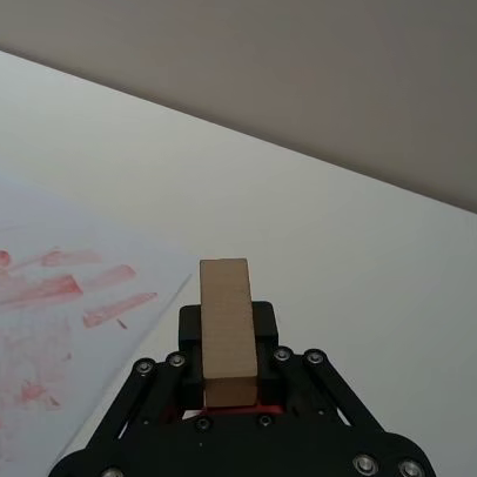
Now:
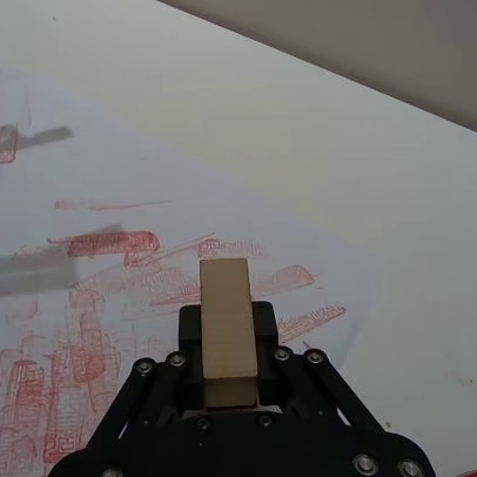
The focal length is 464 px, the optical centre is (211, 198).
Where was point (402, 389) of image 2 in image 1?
hidden
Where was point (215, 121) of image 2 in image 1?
[72, 159]
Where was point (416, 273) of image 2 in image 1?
hidden
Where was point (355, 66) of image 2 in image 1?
[197, 104]
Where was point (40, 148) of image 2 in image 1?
out of view
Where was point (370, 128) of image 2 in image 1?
[205, 154]
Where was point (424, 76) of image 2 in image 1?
[248, 109]
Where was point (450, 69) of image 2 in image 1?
[264, 101]
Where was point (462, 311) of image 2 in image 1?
[255, 287]
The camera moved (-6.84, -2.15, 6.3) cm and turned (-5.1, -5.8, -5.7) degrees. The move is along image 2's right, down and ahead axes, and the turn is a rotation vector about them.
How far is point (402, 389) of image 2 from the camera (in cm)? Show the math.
Match in image 1: hidden, so can't triangulate
Depth ≈ 19.4 cm
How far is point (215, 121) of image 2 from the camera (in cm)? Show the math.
Match in image 1: (72, 159)
Lens distortion: small
Corrected for the turn = (72, 159) rotated by (5.1, 5.8, 5.7) degrees = (127, 107)
Parallax in x = 127 - 215 = -88 px
Pixels from centre = 127 - 211 = -84 px
Depth = (focal length × move right - pixels from centre × move ahead) / parallax = (464 × (-6.84) - (-84) × 6.3) / (-88) = (-3173.76 - (-529.2)) / (-88) = -2644.56 / (-88) = 30.1 cm
